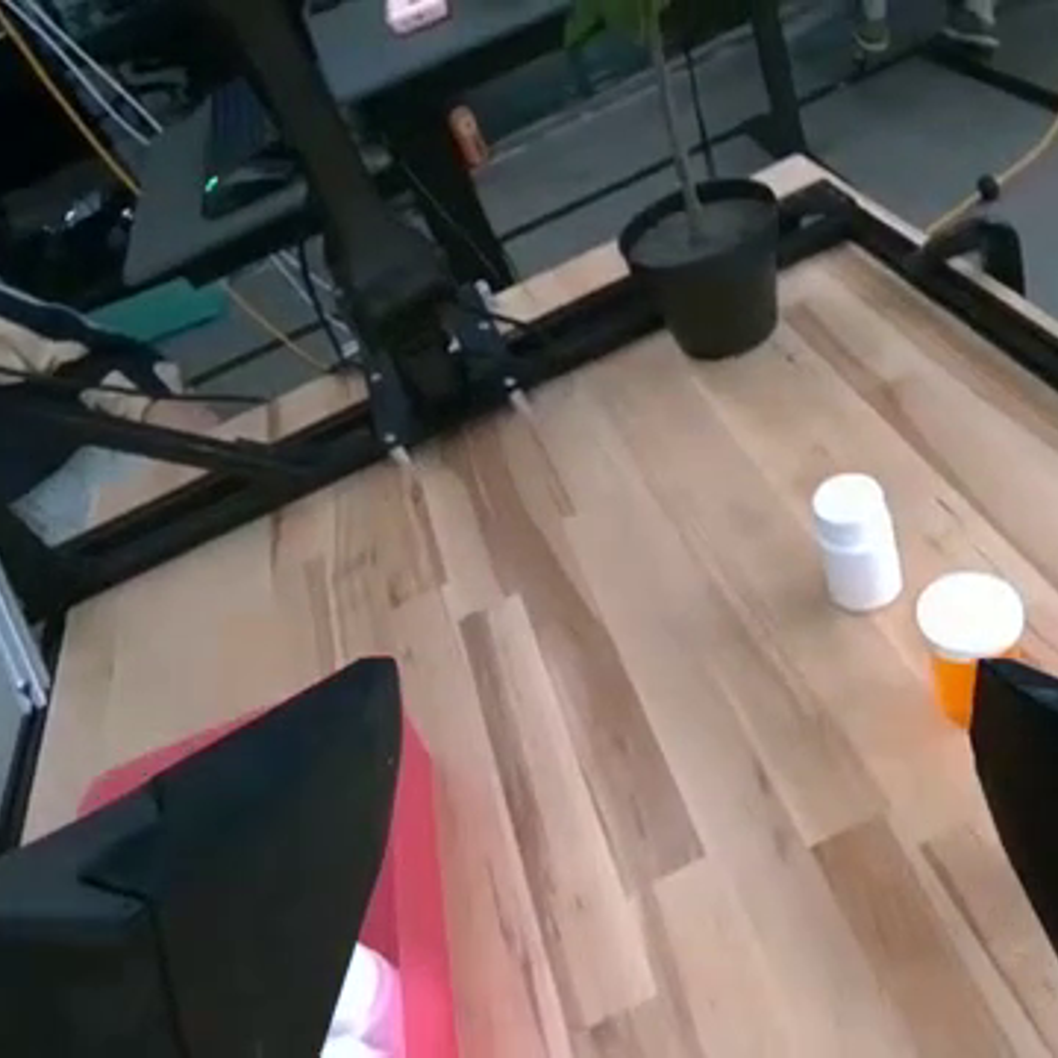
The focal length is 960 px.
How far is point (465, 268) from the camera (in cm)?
129.2
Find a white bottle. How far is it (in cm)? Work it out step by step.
Location: (859, 548)
Opposite edges: (841, 474), (871, 608)
Span in pixels = sqrt((871 - 841)**2 + (608 - 474)**2) = 137 px
True span ~ 7.7 cm
Depth = focal length * true span / span in pixels = 960 * 7.7 / 137 = 54.0 cm
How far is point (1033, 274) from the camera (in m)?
2.094
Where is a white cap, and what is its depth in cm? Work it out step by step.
Location: (968, 612)
Opposite edges: (918, 617), (1024, 617)
Span in pixels = 1024 - 918 = 106 px
True span ~ 4.4 cm
Depth = focal length * true span / span in pixels = 960 * 4.4 / 106 = 39.8 cm
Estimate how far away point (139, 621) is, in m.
0.748
